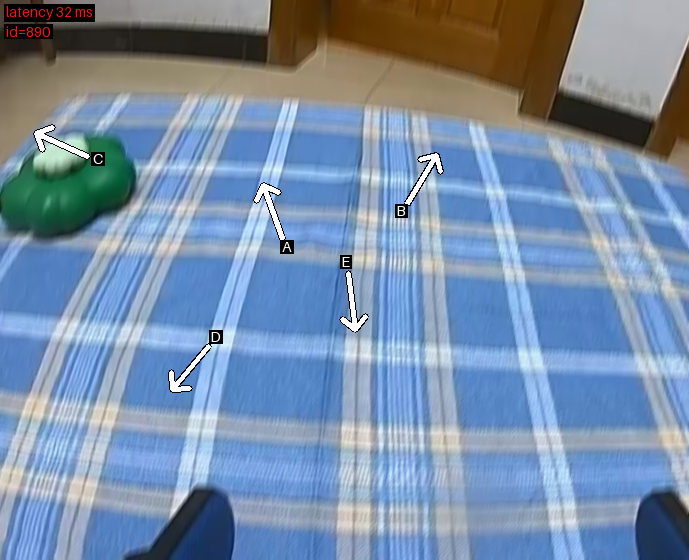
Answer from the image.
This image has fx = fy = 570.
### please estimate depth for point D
246 mm.

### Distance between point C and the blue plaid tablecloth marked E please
343 mm.

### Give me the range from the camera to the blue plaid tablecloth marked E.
277 mm.

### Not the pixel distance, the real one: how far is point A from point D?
163 mm.

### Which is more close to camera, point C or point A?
Point A.

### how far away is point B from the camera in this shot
410 mm.

